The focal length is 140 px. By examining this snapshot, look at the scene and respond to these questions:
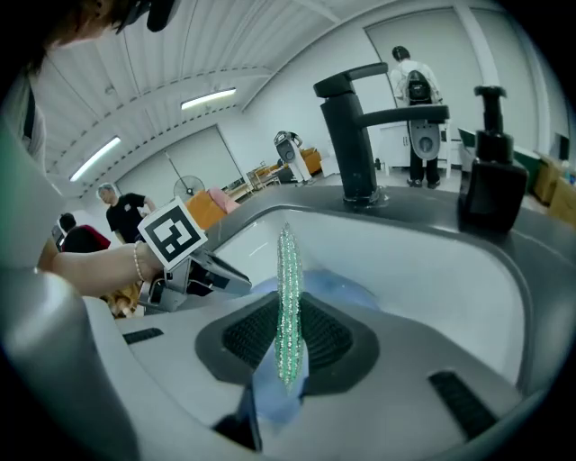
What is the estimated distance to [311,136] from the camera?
9.001ft

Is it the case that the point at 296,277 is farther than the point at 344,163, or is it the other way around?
the point at 344,163

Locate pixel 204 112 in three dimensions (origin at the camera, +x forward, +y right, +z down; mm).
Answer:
(2700, -2327, -3168)

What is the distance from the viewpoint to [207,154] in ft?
11.16

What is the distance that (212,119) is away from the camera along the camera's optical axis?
307.9 cm

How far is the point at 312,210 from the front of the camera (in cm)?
24.4

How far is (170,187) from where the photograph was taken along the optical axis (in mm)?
2989

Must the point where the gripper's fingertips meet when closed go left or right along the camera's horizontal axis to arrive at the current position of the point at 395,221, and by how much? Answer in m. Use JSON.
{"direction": "right", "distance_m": 0.133}

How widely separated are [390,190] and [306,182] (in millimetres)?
2655

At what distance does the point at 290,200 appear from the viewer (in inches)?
12.44

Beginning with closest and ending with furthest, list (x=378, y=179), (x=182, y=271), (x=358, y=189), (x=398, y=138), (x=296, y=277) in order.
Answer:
(x=296, y=277), (x=182, y=271), (x=358, y=189), (x=398, y=138), (x=378, y=179)

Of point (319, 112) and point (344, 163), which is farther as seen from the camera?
point (319, 112)

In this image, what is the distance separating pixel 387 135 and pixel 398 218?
218.7cm

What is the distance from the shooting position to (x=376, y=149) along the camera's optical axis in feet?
6.46

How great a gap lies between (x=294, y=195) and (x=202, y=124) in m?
4.63

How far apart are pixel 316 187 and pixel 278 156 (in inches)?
163.91

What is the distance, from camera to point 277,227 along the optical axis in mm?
334

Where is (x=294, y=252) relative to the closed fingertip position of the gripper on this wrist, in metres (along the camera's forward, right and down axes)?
(0.002, 0.012, -0.032)

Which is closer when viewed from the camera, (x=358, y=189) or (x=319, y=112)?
(x=358, y=189)

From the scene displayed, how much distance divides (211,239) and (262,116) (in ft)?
14.33

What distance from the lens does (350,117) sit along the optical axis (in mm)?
129

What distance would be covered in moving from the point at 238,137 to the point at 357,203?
15.776 feet

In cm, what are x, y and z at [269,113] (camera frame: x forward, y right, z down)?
(302.5, -53.0, -305.8)

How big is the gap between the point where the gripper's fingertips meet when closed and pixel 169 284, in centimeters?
14.2

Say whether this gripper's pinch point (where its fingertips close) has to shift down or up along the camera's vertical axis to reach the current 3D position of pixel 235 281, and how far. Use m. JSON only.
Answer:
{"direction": "down", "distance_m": 0.034}

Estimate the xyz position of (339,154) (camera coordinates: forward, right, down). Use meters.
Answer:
(0.168, 0.070, -0.100)

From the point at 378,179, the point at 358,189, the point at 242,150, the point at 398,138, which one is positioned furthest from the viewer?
the point at 242,150
